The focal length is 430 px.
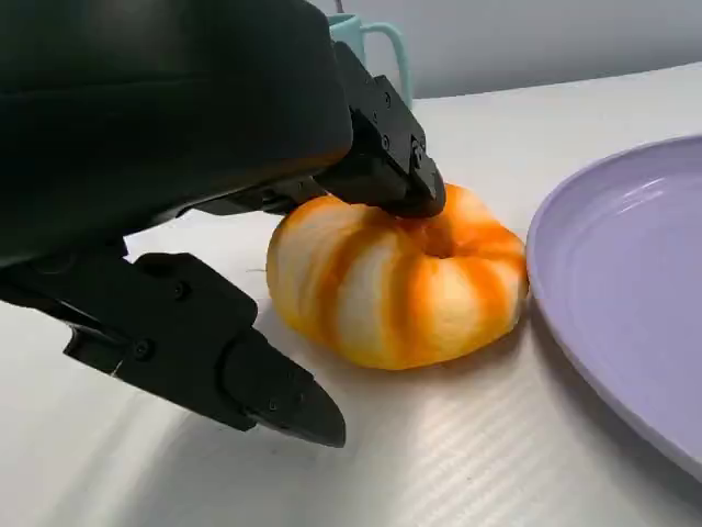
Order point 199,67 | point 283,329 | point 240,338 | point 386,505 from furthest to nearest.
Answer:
1. point 283,329
2. point 386,505
3. point 240,338
4. point 199,67

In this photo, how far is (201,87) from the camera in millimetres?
61

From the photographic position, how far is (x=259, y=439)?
15.1 cm

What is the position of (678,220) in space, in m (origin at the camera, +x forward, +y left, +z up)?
(0.197, -0.148, 0.021)

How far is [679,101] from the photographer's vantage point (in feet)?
1.03

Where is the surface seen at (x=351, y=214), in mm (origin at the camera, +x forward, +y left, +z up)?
(154, 2, 18)

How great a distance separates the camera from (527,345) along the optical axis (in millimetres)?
161

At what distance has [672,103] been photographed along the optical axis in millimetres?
312

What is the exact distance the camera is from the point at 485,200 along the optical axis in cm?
25.3

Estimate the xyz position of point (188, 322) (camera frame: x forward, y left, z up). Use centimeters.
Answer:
(8.8, 3.5, -1.2)

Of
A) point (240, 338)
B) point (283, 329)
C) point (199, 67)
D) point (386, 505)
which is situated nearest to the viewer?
point (199, 67)

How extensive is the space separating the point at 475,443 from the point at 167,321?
0.10 meters

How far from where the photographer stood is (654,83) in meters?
0.35

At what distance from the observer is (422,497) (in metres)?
0.12

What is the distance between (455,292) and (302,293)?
0.05m

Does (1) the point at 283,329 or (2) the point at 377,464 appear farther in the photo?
(1) the point at 283,329

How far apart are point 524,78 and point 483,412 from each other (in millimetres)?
387

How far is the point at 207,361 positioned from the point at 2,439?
14.9 cm

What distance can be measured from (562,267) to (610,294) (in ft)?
0.07

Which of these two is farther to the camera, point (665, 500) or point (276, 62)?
point (665, 500)

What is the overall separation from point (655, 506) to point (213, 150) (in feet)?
0.44

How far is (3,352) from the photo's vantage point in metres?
0.22
